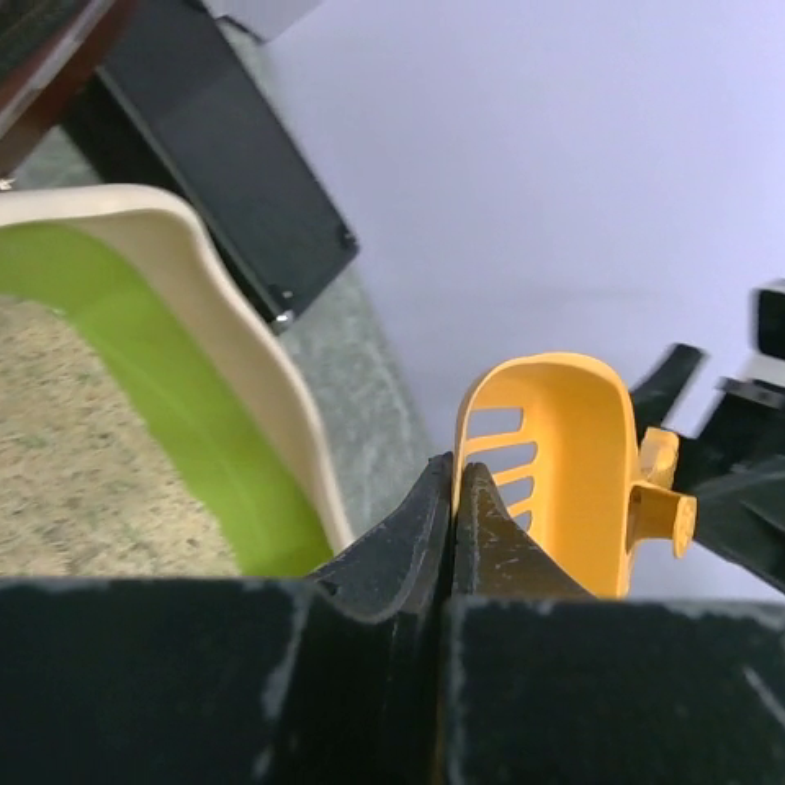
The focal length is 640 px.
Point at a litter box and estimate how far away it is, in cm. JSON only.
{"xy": [121, 257], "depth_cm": 37.7}
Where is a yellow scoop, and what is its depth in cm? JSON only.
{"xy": [601, 497], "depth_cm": 19.2}
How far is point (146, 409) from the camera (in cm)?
42.6
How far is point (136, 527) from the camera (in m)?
0.40
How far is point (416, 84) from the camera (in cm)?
76.7
